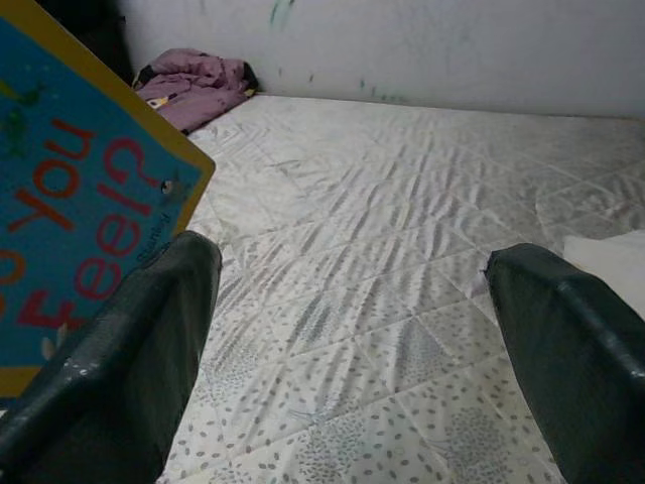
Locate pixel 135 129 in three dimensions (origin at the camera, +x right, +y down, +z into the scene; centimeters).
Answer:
(-10.2, -5.9, 22.5)

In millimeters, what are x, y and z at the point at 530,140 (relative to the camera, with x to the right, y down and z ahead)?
(551, -255, 1074)

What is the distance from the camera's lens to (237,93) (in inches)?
57.36

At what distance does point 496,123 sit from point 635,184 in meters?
0.418

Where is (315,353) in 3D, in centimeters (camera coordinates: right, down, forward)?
(-0.7, 15.3, 54.2)

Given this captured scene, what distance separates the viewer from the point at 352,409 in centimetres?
47.3

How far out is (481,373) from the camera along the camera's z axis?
50.9 centimetres

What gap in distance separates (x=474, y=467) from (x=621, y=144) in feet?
3.186

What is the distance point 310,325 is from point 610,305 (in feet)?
1.746

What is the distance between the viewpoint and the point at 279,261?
0.707 metres

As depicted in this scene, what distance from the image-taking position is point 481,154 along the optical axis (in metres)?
1.021

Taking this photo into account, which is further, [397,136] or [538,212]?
[397,136]

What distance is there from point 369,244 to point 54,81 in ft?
1.944

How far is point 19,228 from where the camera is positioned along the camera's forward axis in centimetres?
19.1

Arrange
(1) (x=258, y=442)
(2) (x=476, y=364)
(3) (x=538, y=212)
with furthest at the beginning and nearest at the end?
(3) (x=538, y=212)
(2) (x=476, y=364)
(1) (x=258, y=442)

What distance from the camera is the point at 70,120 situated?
19.5 centimetres

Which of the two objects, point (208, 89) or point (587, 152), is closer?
point (587, 152)

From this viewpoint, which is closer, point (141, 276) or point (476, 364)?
point (141, 276)

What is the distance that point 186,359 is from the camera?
0.082 meters

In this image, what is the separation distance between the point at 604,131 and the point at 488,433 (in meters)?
0.998

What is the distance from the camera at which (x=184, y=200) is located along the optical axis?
268mm

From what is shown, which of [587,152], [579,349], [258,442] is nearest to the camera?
[579,349]

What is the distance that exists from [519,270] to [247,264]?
0.641 m
